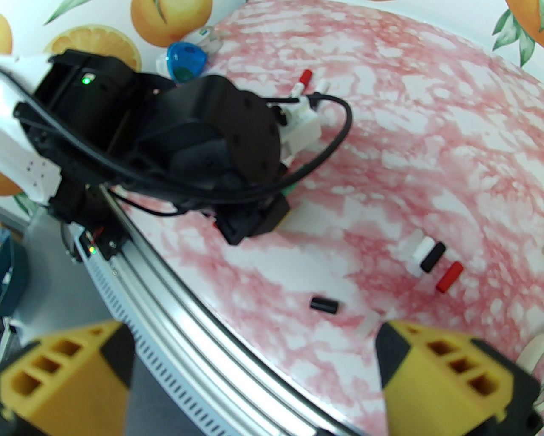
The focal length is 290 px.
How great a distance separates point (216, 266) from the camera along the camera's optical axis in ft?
1.21

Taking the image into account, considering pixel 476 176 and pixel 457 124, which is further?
pixel 457 124

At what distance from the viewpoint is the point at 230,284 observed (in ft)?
1.15

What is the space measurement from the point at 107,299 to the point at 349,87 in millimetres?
531

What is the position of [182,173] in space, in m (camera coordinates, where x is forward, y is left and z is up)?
(0.160, 0.042, 0.018)

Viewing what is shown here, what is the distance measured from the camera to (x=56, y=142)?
0.443 ft

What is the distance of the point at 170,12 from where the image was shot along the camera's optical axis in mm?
635

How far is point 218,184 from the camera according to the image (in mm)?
154

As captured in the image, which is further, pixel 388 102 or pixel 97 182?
pixel 388 102

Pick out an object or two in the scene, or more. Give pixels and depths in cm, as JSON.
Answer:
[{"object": "red cap", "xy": [450, 277], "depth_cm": 24.8}, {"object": "black cap", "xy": [433, 256], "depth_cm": 26.6}]

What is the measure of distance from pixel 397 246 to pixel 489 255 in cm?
13.1

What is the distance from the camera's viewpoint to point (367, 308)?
0.928ft

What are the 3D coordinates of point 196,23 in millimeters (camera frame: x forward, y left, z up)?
(713, 181, 552)

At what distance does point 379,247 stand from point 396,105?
0.738 feet

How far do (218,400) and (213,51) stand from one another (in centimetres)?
68.2

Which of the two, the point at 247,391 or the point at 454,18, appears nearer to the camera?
the point at 247,391

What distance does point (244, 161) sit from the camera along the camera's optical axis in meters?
0.15

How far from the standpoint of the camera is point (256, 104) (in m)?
0.17
